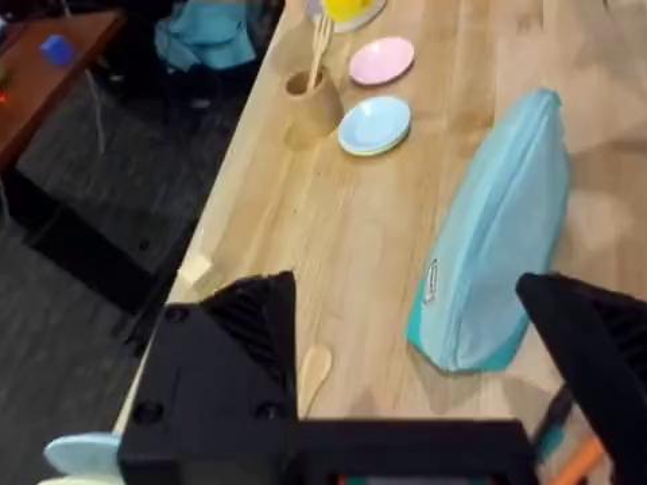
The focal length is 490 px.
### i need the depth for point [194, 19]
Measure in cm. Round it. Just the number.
199

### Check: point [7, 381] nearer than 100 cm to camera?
No.

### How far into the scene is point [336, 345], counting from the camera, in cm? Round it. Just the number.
42

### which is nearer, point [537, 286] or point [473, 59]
point [537, 286]

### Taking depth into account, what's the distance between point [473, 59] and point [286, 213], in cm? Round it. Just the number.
27

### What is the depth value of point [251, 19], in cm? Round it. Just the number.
206

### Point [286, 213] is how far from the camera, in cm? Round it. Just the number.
52

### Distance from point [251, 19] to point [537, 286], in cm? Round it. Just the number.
214

